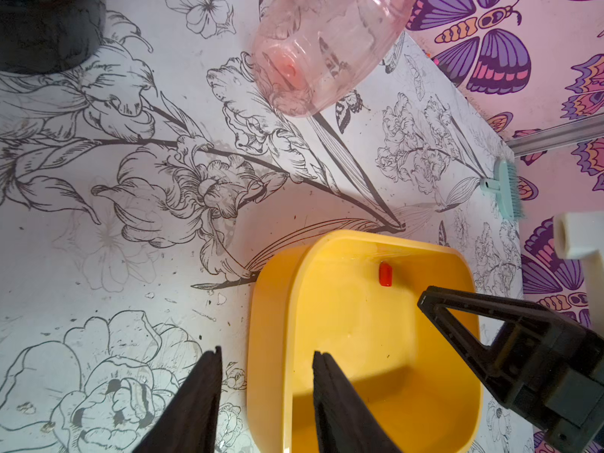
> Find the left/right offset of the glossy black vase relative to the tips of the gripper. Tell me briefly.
From here, 11.2 centimetres left.
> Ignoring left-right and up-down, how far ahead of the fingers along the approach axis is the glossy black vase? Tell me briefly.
Approximately 7.9 centimetres.
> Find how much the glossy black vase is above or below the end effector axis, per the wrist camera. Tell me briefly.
10.7 centimetres up relative to the gripper axis.
